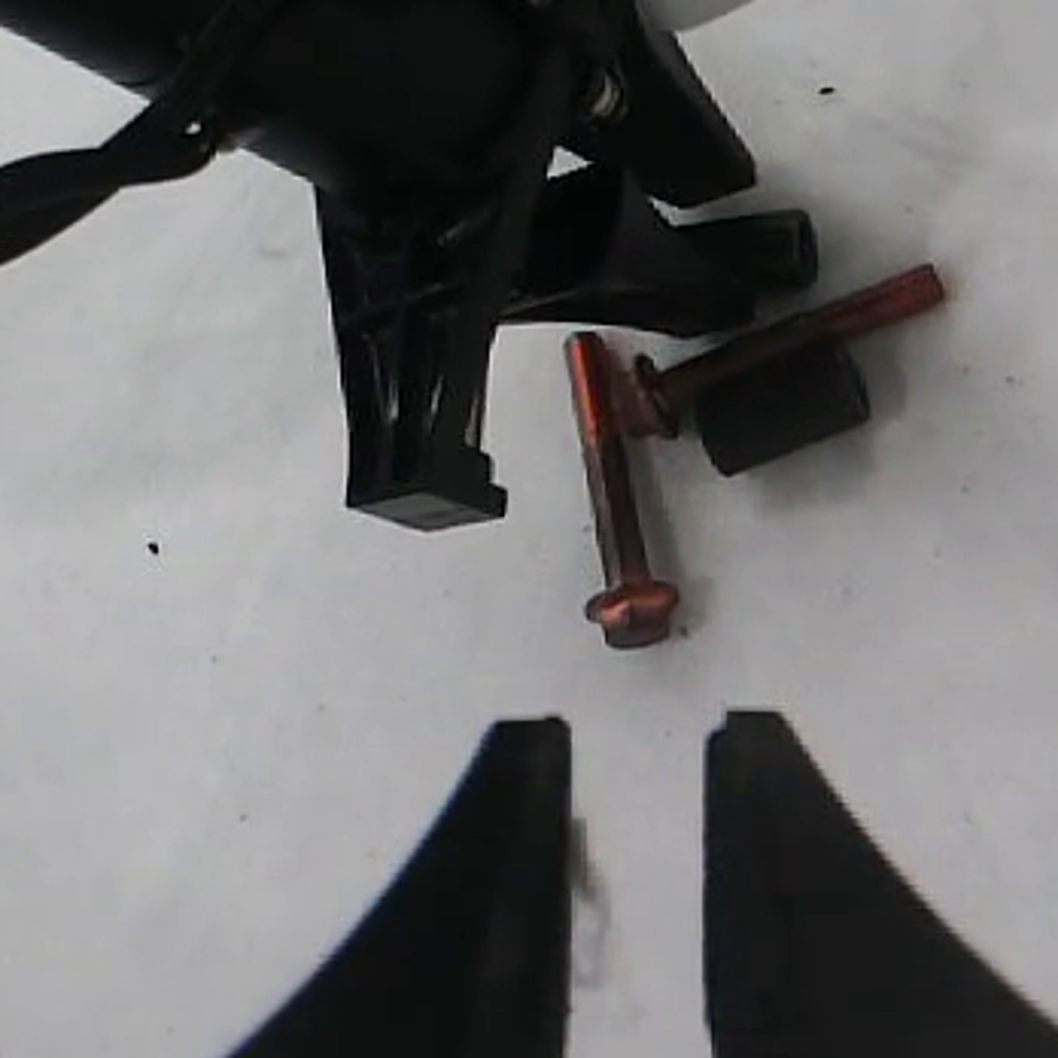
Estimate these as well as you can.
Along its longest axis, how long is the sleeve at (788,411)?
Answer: 1.4 in
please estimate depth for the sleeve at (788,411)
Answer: 11.8 in
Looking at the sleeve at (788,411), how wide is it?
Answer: 0.7 in
